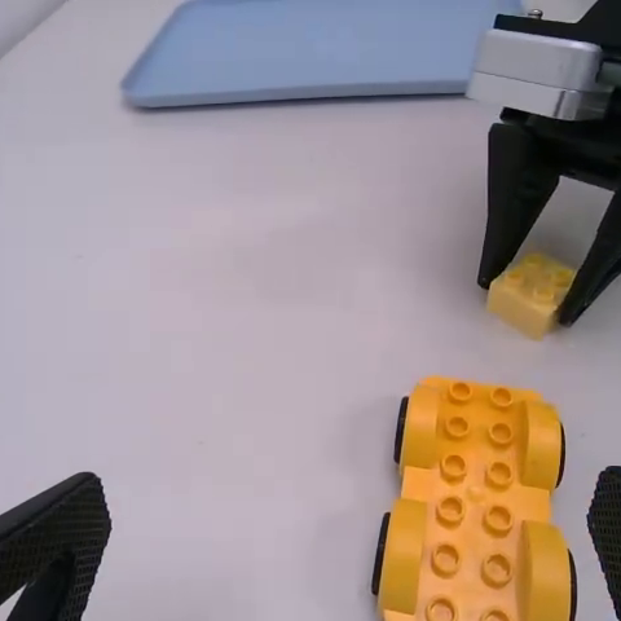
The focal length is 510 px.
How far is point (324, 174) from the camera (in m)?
0.35
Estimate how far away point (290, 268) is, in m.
0.29
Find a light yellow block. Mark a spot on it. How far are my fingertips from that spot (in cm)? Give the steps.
Where the fingertips would meet: pixel (350, 498), depth ≈ 9.5 cm
Light yellow block: pixel (527, 294), depth ≈ 23.9 cm
Forward = object depth − fingertip depth = 23.9 − 9.5 = 14.4 cm
Right of the fingertips ≈ 8.5 cm
Down from the fingertips ≈ -4.4 cm
Total distance = √(forward² + right² + down²) = √(14.4² + 8.5² + (-4.4)²) = 17.3 cm
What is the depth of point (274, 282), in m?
0.28
